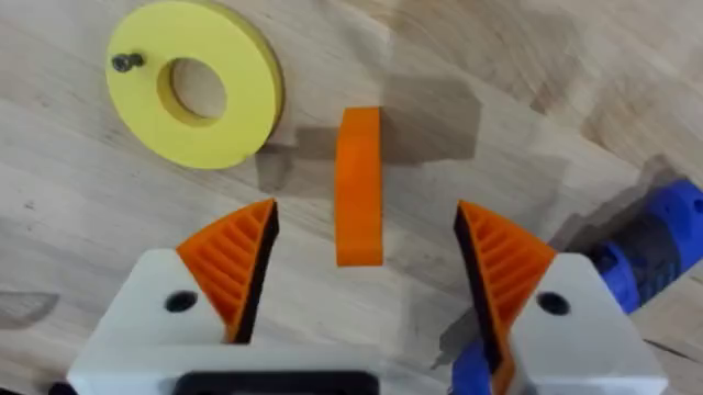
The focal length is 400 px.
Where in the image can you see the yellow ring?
(197,98)

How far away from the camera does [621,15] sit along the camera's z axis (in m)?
0.197

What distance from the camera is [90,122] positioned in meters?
0.239

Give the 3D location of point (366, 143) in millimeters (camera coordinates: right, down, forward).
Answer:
(5, -23, 187)

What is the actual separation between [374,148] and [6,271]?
12.28 inches

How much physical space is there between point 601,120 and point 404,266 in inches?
5.93

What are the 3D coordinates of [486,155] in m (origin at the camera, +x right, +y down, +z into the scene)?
(0.077, -0.022, 0.237)

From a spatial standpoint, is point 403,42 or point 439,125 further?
point 439,125

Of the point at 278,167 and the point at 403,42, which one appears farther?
the point at 278,167

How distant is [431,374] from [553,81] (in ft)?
0.838

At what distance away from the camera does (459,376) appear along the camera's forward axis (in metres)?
0.289

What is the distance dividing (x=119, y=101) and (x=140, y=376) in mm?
158

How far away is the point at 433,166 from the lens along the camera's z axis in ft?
0.797

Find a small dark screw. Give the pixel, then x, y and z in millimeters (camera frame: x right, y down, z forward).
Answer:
(127, 63), at (-110, -62, 192)

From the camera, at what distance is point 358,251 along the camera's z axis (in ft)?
0.548

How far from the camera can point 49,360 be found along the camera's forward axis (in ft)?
1.184

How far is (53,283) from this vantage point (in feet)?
1.017

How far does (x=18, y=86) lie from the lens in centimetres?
23.0

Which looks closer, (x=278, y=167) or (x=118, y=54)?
(x=118, y=54)
